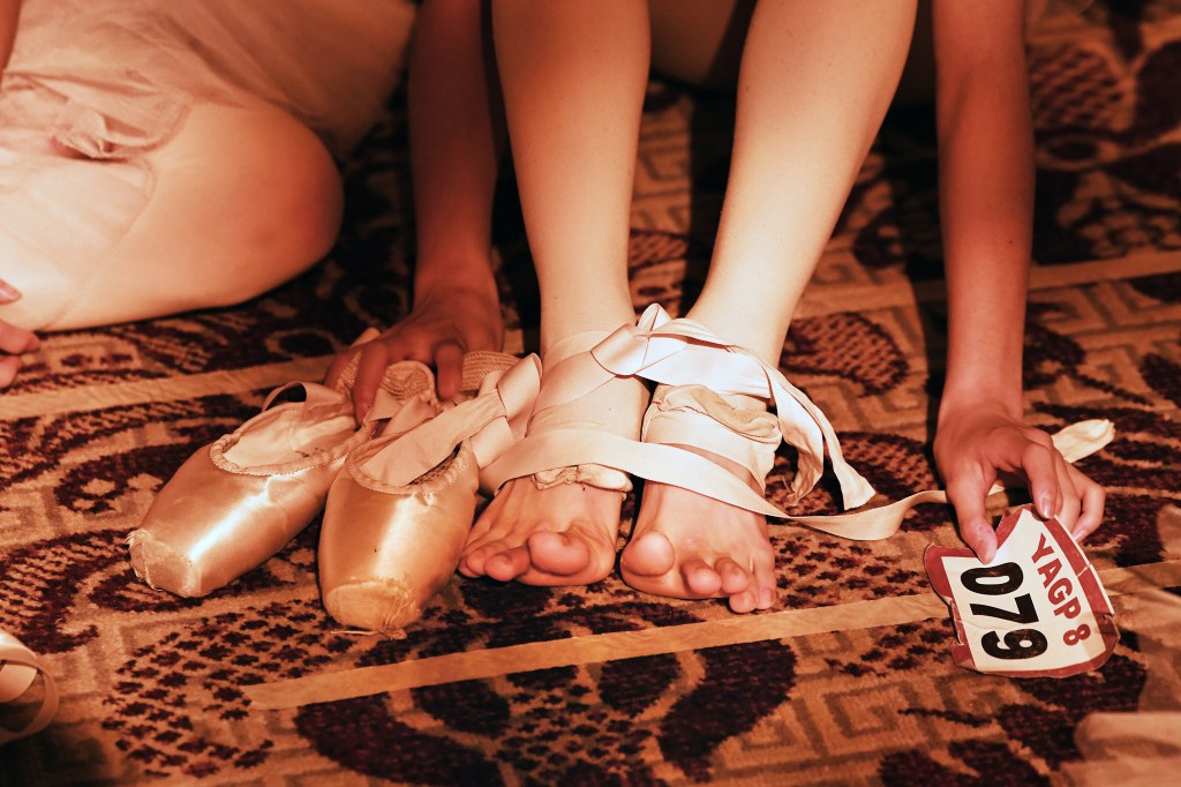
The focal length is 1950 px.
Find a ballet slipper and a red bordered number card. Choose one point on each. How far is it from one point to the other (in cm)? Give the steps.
Ballet slipper: pixel (264, 482), depth: about 114.9 cm
Red bordered number card: pixel (1027, 602), depth: about 112.3 cm
Offset in the image plane: about 44.9 cm
Depth offset = 114.9 - 112.3 = 2.6 cm
Straight-line distance = sqrt(offset in the image plane^2 + depth offset^2) = sqrt(44.9^2 + 2.6^2) = 45.0 cm
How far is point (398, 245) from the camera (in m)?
1.500
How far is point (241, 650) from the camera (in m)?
1.121
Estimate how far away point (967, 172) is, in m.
1.280
